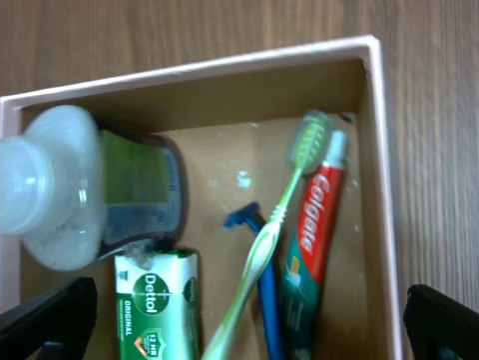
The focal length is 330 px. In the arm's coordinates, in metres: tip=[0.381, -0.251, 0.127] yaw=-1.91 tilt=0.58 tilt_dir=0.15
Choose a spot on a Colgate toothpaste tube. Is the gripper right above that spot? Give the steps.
Colgate toothpaste tube: at (301, 283)
Where the gripper would land: (299, 243)
Error right in the picture: about 0.001 m
Error up in the picture: about -0.025 m
Picture right, in the arm's axes = (cos(yaw), sin(yaw)) = (cos(-1.91), sin(-1.91)) = (-0.333, -0.943)
Picture up, in the arm's axes = (-sin(yaw), cos(yaw)) = (0.943, -0.333)
Move = error right * picture right + error up * picture up = 0.001 * (-0.333, -0.943) + (-0.025) * (0.943, -0.333) = (-0.024, 0.007) m
New position = tip + move = (0.381, -0.251) + (-0.024, 0.007) = (0.357, -0.244) m
Distance to move = sqrt((-0.024)^2 + 0.007^2) = 0.025 m
Lined up (within 0.02 m)? 0.025 >= 0.02, so no
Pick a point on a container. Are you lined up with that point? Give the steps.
Container: at (226, 104)
Where the gripper would land: (299, 243)
Error right in the picture: about -0.038 m
Error up in the picture: about 0.082 m
Picture right, in the arm's axes = (cos(yaw), sin(yaw)) = (cos(-1.91), sin(-1.91)) = (-0.333, -0.943)
Picture up, in the arm's axes = (-sin(yaw), cos(yaw)) = (0.943, -0.333)
Move = error right * picture right + error up * picture up = -0.038 * (-0.333, -0.943) + 0.082 * (0.943, -0.333) = (0.090, 0.009) m
New position = tip + move = (0.381, -0.251) + (0.090, 0.009) = (0.471, -0.242) m
Distance to move = sqrt(0.090^2 + 0.009^2) = 0.090 m
Lined up (within 0.02 m)? 0.090 >= 0.02, so no
